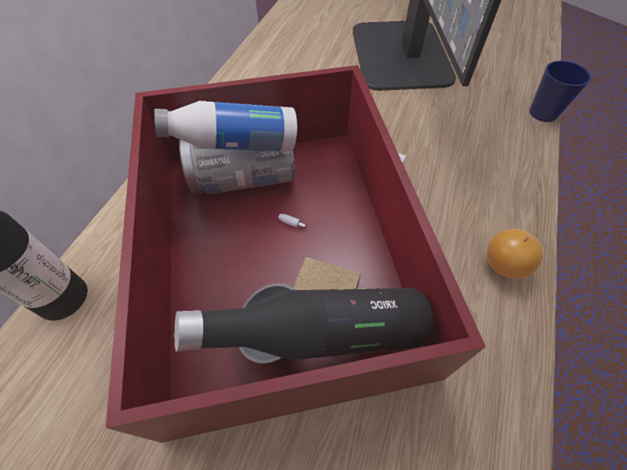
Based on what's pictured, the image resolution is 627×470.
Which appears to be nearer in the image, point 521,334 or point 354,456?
point 354,456

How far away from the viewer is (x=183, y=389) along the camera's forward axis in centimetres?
40.3

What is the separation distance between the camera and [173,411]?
284 mm

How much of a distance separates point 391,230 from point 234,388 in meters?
0.269

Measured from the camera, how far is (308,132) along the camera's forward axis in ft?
1.953

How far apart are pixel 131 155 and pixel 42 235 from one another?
1.836ft

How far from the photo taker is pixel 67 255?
1.634 feet

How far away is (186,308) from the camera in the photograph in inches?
17.87

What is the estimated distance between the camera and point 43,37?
70.6 cm

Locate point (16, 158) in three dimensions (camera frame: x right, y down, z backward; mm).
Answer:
(-568, -146, -725)

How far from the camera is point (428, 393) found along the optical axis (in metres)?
0.403

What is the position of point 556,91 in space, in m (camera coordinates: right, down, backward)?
(0.374, -0.222, -0.584)

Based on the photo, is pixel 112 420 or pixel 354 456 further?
pixel 354 456

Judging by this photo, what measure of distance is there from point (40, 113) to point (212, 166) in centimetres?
50.2

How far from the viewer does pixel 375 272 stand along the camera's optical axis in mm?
479

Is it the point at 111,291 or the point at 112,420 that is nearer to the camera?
the point at 112,420

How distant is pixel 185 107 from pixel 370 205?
0.271 m
